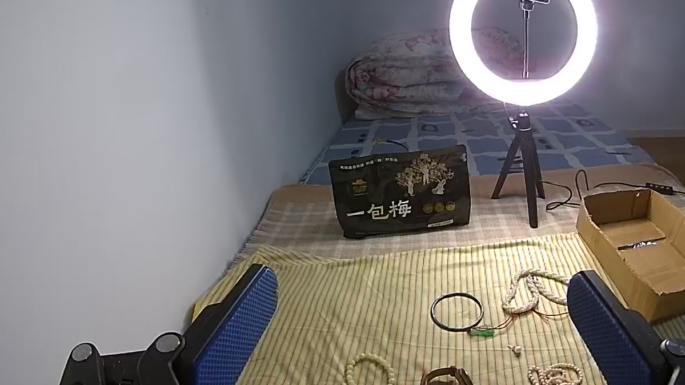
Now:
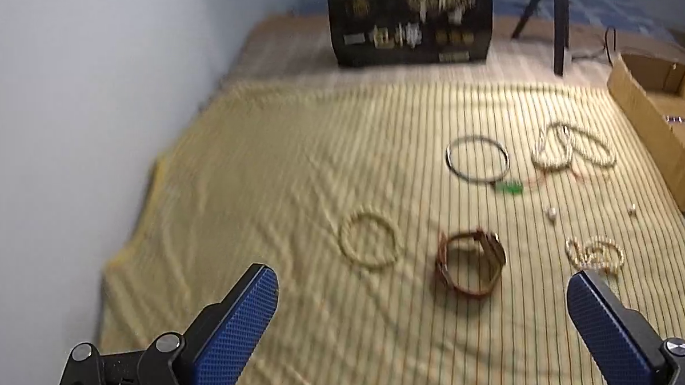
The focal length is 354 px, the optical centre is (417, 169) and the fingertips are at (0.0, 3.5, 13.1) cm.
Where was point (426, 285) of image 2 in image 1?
out of view
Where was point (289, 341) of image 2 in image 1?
out of view
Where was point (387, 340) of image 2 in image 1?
out of view
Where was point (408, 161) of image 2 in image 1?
[400, 316]
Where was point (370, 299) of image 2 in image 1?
out of view
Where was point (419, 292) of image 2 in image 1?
out of view
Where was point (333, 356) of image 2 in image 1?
out of view
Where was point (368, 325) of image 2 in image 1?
out of view
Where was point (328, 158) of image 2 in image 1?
[336, 315]
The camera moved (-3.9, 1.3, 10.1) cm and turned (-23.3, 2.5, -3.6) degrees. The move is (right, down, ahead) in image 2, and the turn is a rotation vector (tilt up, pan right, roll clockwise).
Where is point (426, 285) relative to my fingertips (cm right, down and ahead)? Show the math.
In image 1: out of view, so can't triangulate
Depth: about 28.2 cm
Right of the camera: about 0.7 cm
Down from the camera: about 9.6 cm
From the fingertips = (right, down, depth) - fingertips = (0.7, 9.6, 28.2) - (0.0, 3.5, 13.1) = (0.7, 6.1, 15.1) cm
Would closing now pinch that exact spot? no
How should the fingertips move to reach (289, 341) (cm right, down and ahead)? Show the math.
In image 1: out of view, so can't triangulate
Depth: about 24.2 cm
Right of the camera: about -10.1 cm
Down from the camera: about 13.5 cm
From the fingertips = (right, down, depth) - fingertips = (-10.1, 13.5, 24.2) - (0.0, 3.5, 13.1) = (-10.1, 10.0, 11.1) cm
Would closing now pinch that exact spot? no
